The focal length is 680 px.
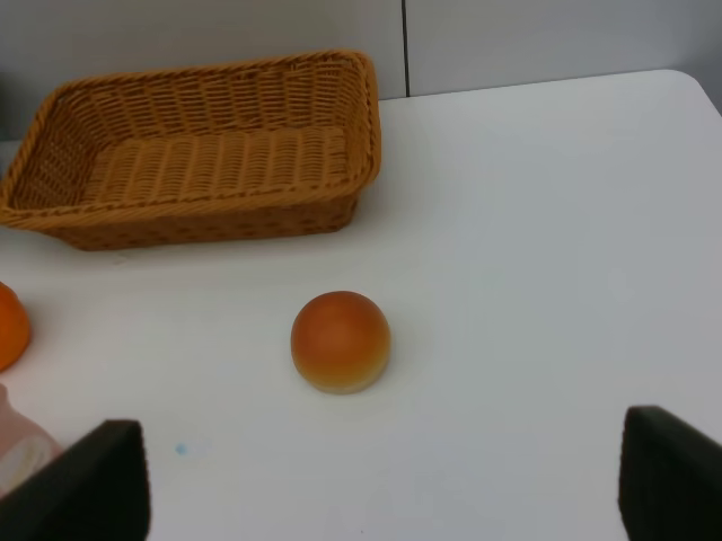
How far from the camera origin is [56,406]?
1.508 feet

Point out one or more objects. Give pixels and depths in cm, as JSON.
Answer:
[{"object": "peach-like fruit", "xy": [341, 342], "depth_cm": 41.6}]

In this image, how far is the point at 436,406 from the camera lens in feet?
1.392

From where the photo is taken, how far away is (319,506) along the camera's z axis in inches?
15.32

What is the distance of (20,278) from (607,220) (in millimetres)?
462

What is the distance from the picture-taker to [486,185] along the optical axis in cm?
56.1

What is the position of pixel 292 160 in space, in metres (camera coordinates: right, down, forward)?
(-0.058, -0.102, 0.598)

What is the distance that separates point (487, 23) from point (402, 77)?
9.0 centimetres

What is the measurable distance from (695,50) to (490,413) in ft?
1.393

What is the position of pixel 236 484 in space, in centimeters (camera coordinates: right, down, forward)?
(-7.2, 12.3, 40.5)

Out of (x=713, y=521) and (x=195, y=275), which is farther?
(x=195, y=275)

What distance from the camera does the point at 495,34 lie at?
24.01 inches

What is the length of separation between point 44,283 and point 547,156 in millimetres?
424

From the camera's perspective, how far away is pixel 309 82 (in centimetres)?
61.4

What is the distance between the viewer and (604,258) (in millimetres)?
491

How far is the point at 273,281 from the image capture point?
515 mm

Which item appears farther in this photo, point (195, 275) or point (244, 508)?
point (195, 275)

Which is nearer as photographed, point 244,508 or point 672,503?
point 672,503
